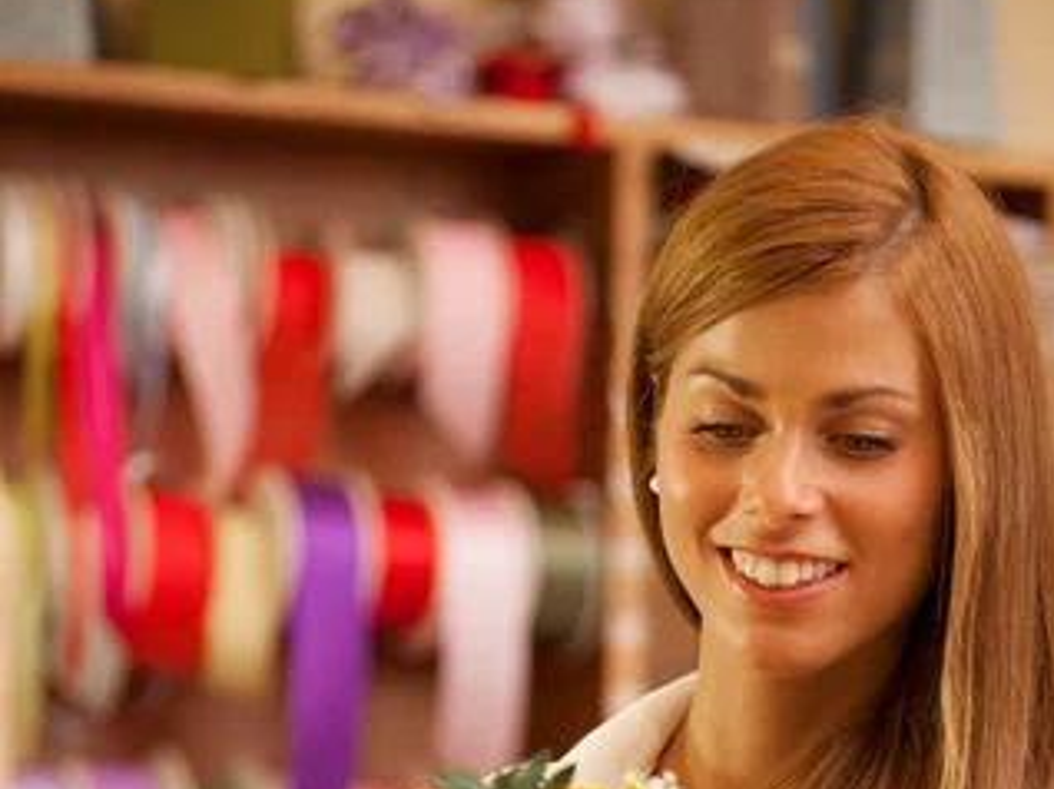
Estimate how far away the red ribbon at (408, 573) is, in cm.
491.8
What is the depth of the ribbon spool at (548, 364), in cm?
506.6
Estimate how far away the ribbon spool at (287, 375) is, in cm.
497.8
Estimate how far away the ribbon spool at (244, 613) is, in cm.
484.5
